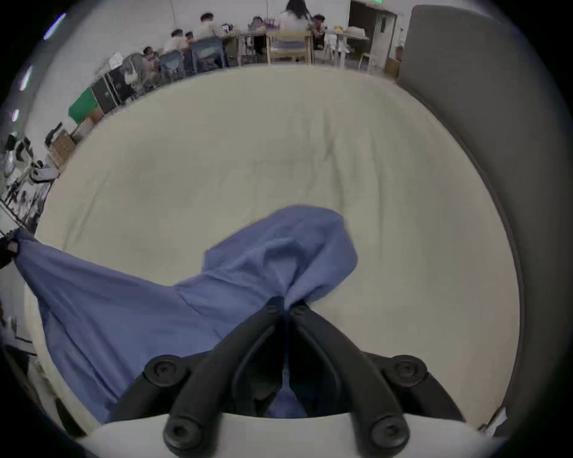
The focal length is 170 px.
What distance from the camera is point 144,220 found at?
0.195m

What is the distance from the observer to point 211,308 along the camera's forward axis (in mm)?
175

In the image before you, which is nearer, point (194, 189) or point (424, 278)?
point (424, 278)

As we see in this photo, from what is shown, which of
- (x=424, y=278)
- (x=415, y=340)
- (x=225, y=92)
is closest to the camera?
(x=415, y=340)

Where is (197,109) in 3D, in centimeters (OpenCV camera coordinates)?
(-22.8, -30.8, 33.8)

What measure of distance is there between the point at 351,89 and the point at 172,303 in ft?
2.191

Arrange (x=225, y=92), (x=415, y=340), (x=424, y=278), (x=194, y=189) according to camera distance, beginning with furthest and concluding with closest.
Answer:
(x=225, y=92)
(x=194, y=189)
(x=424, y=278)
(x=415, y=340)

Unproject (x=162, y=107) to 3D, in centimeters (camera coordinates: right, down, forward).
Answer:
(-42.9, -41.9, 39.5)

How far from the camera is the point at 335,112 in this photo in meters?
0.305

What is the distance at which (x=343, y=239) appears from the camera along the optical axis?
0.641ft

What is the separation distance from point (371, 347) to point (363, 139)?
1.016 ft

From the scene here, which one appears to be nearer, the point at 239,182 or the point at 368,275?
the point at 368,275

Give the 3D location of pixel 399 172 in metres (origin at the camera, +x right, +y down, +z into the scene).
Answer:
(0.178, -0.089, 0.227)

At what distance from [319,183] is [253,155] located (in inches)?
4.25

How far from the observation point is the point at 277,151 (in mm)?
242

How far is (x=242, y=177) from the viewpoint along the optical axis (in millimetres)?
221

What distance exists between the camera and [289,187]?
0.693ft

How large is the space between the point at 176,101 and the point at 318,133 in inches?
20.58

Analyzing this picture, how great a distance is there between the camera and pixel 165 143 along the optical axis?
27.6 centimetres

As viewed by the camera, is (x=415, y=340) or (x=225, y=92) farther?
(x=225, y=92)

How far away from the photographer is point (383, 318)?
142 mm

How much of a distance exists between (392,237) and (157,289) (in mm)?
292

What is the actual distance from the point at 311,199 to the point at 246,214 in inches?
3.07
